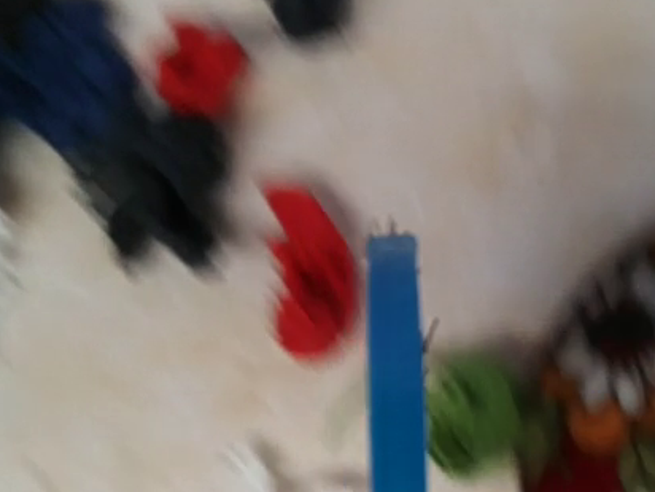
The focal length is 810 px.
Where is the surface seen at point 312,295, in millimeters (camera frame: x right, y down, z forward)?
(-5, 16, 256)

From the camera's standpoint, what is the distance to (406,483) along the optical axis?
112 millimetres

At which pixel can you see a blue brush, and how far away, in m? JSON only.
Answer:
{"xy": [398, 446], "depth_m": 0.114}

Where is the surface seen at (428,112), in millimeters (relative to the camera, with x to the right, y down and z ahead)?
(34, -45, 272)

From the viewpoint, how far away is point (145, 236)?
272mm

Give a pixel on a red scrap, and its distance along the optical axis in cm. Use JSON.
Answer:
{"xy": [310, 281], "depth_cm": 25.9}

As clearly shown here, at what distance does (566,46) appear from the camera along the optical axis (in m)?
0.27

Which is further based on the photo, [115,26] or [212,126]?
[115,26]

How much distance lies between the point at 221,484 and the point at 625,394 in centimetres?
13.5

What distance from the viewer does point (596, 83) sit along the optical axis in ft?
0.85

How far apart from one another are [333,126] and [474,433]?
0.12 meters

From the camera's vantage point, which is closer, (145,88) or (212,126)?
(212,126)

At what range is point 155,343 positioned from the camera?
0.28 m

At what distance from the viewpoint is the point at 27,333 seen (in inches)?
11.46

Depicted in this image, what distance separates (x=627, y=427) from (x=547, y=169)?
0.09 m

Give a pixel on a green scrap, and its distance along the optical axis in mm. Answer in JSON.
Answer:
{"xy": [474, 413], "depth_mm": 232}

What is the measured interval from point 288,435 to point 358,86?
0.12 metres

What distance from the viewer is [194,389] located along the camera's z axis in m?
0.27

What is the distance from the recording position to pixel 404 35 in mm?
279
